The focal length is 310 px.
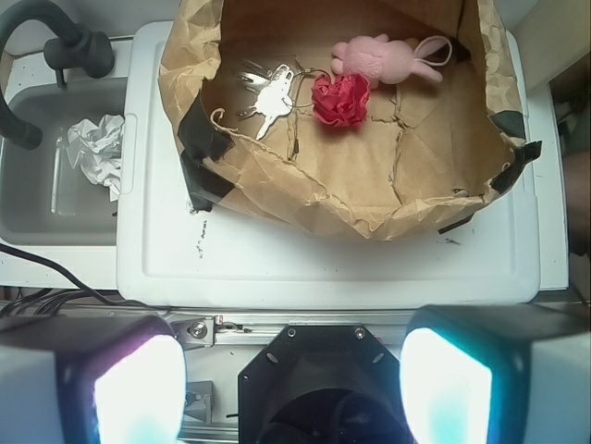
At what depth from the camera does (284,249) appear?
28.9cm

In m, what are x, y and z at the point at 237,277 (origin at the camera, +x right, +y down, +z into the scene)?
(-0.042, 0.048, 0.288)

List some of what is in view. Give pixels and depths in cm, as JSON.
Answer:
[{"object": "red rosette", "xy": [339, 100], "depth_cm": 26.4}, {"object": "paper bag tray", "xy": [304, 199], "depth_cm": 17.1}, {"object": "pink bunny", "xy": [384, 57], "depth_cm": 26.8}]

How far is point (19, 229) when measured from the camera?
1.019ft

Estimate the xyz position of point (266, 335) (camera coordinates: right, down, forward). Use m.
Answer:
(-0.013, 0.101, 0.282)

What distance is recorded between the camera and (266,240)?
0.952 feet

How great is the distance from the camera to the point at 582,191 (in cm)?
38.7

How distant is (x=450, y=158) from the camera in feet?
0.960

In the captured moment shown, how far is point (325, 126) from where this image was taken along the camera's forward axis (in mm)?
299

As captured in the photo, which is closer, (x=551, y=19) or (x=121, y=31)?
(x=551, y=19)

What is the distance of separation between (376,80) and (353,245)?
0.518ft

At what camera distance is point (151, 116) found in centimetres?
30.2

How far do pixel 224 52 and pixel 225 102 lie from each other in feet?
0.170

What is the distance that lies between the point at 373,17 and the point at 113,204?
1.064 feet

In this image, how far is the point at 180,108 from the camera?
18.1 centimetres

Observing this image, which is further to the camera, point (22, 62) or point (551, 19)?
point (22, 62)

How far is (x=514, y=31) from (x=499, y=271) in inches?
10.14
